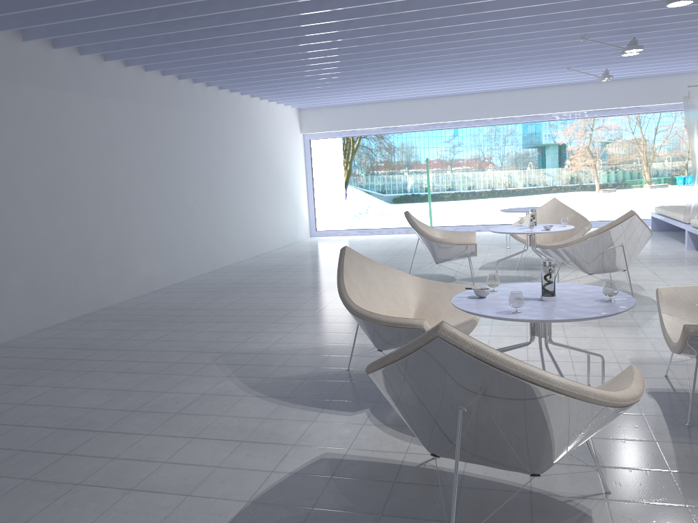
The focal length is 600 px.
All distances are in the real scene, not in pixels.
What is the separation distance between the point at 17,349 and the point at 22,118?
1949 mm

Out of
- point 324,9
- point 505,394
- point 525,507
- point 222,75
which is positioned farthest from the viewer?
point 222,75

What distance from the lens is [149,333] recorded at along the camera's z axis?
4.88m

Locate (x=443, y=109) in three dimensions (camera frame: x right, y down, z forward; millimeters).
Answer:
(1679, -2709, 10749)

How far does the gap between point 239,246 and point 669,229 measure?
6.65 meters

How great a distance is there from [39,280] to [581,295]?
177 inches

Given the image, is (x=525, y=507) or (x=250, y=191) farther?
(x=250, y=191)

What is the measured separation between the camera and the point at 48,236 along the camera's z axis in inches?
211

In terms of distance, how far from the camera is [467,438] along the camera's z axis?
1.85 metres

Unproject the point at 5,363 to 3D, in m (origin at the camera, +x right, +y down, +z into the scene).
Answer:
(-2.42, 0.72, 4.26)

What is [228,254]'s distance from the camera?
864cm

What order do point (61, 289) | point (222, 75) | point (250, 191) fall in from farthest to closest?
point (250, 191) → point (222, 75) → point (61, 289)

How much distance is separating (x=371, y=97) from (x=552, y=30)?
14.7 ft

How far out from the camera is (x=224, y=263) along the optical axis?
8510 mm

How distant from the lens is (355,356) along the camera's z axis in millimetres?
3921

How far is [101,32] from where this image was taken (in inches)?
209

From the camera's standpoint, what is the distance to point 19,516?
7.27 ft

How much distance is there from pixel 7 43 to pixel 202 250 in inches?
138

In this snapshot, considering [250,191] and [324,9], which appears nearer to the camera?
[324,9]

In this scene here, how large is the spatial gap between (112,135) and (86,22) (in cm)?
148

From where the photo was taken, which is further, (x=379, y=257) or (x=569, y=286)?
(x=379, y=257)

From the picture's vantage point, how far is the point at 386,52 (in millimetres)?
6723

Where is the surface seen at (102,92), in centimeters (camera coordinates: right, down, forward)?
(-248, -170, 609)
